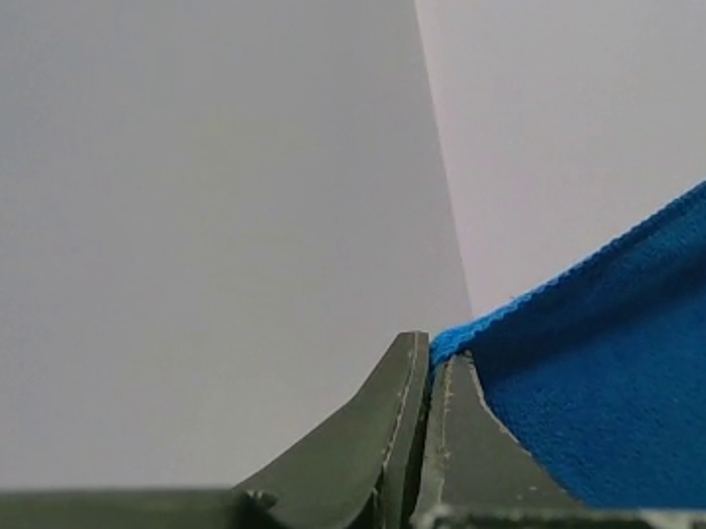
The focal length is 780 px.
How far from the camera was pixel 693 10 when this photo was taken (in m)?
0.785

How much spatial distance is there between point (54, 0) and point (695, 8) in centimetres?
62.6

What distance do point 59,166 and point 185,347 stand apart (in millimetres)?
228

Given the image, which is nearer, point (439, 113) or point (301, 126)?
point (301, 126)

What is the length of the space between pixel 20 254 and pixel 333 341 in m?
0.404

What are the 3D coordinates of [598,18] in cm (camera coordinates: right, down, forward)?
(28.2, -28.4, 86.3)

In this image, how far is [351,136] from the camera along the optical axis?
38.56 inches

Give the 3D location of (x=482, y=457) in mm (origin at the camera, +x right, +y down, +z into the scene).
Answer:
(15, 22, 87)

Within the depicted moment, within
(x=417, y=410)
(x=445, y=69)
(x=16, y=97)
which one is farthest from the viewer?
(x=445, y=69)

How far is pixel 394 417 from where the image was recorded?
0.332 feet

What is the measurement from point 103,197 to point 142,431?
243 millimetres

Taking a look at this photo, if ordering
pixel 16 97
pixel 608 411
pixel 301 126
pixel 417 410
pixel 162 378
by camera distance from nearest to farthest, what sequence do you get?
pixel 417 410 < pixel 608 411 < pixel 16 97 < pixel 162 378 < pixel 301 126

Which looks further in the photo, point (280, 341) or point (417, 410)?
point (280, 341)

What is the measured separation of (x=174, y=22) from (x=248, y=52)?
9.3cm

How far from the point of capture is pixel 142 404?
820 millimetres

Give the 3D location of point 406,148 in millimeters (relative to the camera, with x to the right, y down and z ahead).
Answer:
(74, -158, 1054)

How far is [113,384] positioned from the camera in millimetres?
794

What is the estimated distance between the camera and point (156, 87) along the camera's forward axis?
785 millimetres

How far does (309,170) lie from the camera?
939 millimetres

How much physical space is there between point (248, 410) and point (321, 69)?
1.340 feet

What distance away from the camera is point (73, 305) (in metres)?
0.755

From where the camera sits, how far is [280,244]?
921 mm
